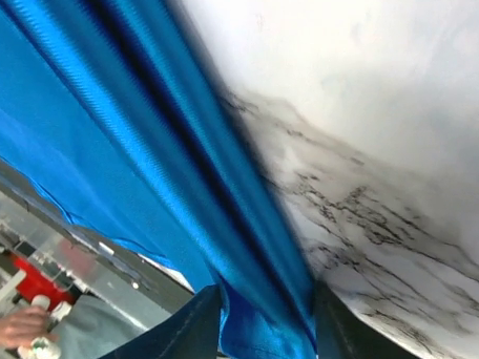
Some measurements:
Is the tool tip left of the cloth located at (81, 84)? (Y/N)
N
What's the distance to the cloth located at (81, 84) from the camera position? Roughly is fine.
3 in
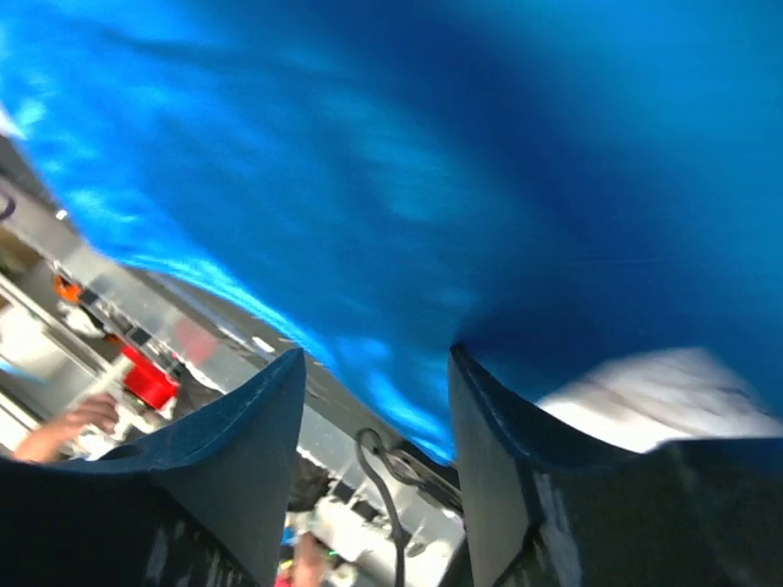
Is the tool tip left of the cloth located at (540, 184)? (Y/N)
Y
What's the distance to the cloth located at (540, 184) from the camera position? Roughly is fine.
3 in
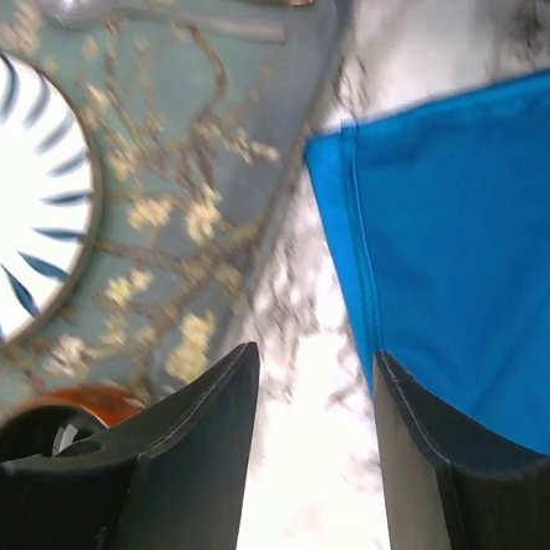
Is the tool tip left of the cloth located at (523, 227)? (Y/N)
Y
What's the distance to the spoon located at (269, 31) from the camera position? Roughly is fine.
12 in
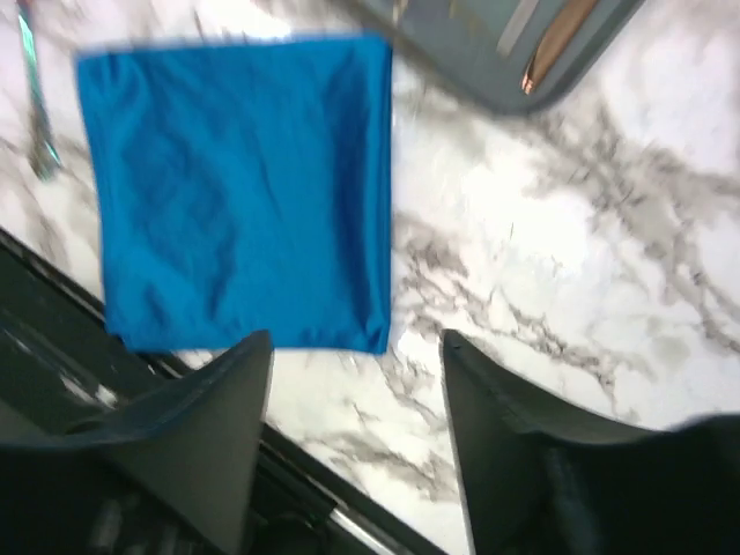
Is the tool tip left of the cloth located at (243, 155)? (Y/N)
N
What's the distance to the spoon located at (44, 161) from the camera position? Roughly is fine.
15 in
